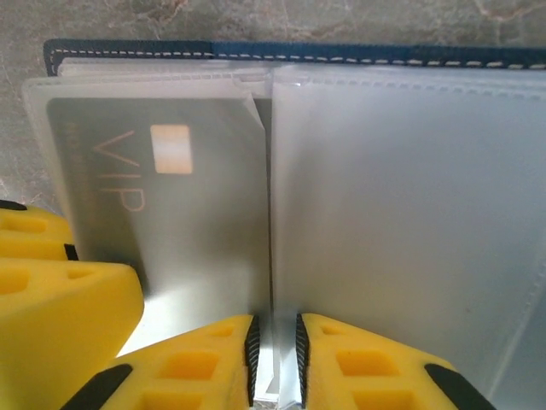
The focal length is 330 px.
The grey credit card near 165,175 — how far ahead of the fingertips along the approach axis? Answer: around 1.0 cm
For the next grasp on the grey credit card near 165,175, shift left or shift right? Answer: left
vertical distance from gripper axis to the grey credit card near 165,175 (tool frame)? Answer: up: 4.2 cm
